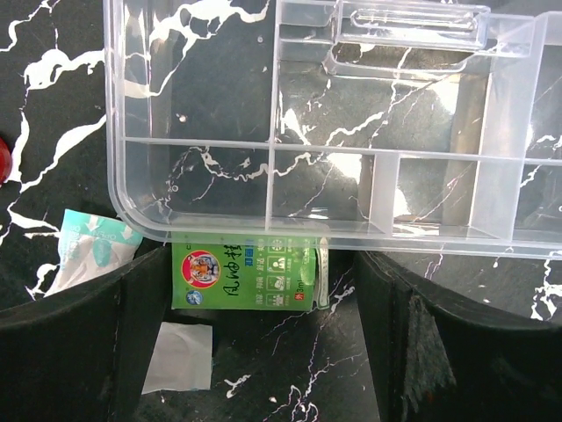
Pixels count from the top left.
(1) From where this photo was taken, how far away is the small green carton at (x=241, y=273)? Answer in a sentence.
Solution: The small green carton at (x=241, y=273) sits 5.3 inches from the camera.
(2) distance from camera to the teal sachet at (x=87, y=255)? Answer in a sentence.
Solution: The teal sachet at (x=87, y=255) lies at roughly 5.6 inches from the camera.
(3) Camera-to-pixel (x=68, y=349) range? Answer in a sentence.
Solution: Relative to the camera, pixel (x=68, y=349) sits at a depth of 2.9 inches.
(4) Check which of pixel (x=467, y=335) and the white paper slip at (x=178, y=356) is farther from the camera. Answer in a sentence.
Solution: As for pixel (x=467, y=335) and the white paper slip at (x=178, y=356), the farther away is the white paper slip at (x=178, y=356).
